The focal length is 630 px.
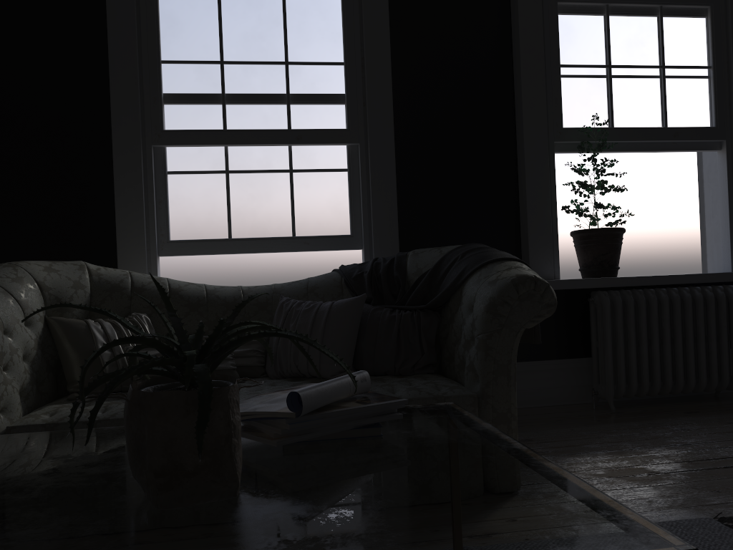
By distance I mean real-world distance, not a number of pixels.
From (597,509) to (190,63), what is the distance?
158 inches

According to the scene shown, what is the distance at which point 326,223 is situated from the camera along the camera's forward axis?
172 inches

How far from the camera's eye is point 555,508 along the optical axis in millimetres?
966

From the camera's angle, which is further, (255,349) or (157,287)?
(255,349)

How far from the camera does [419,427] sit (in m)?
1.55

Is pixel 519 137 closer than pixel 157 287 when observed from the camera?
No

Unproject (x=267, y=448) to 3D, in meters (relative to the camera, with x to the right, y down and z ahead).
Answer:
(-0.22, 0.36, 1.41)

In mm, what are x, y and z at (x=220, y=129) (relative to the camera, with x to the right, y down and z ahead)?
(-972, -1052, 4216)

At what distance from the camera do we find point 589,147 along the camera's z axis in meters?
4.64

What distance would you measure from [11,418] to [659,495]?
2719mm

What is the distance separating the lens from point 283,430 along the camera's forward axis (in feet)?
4.39

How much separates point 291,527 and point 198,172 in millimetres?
3636

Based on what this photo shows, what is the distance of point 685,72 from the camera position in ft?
15.5

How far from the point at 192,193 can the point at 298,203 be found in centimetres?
71

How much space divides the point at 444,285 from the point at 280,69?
1967 mm

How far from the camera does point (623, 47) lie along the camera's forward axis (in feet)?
15.3

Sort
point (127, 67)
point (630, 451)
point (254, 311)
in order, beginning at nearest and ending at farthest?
point (630, 451), point (254, 311), point (127, 67)

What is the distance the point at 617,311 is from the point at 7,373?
3628 millimetres

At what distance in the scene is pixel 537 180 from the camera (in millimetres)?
4490

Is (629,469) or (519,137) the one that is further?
(519,137)

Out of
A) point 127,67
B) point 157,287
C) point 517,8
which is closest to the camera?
point 157,287

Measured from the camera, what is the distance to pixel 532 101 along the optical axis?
449 centimetres

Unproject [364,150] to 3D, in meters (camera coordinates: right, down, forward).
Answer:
(-0.01, -0.94, 4.34)
